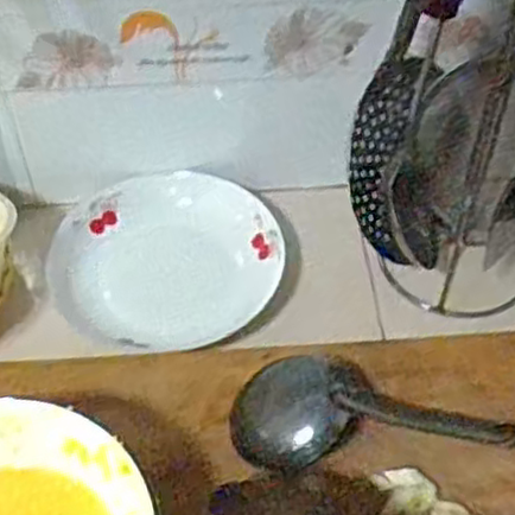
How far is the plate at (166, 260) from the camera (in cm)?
66.2
